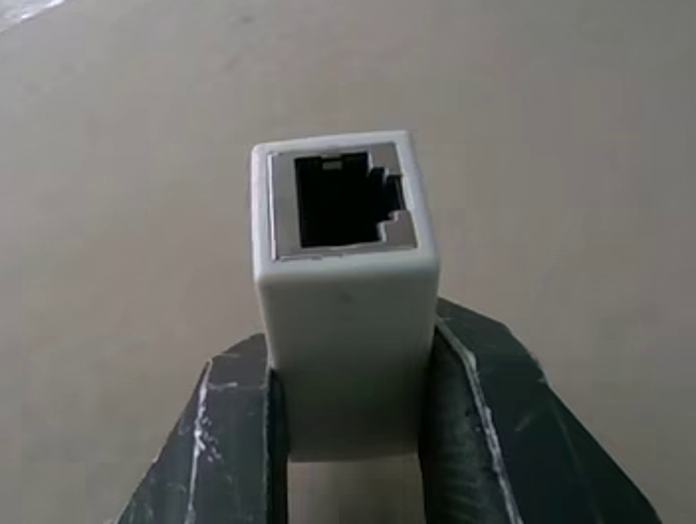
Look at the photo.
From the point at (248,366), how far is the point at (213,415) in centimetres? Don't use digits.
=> one centimetre
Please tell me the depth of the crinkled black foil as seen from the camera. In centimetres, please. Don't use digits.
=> no crinkled black foil visible
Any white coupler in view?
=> yes
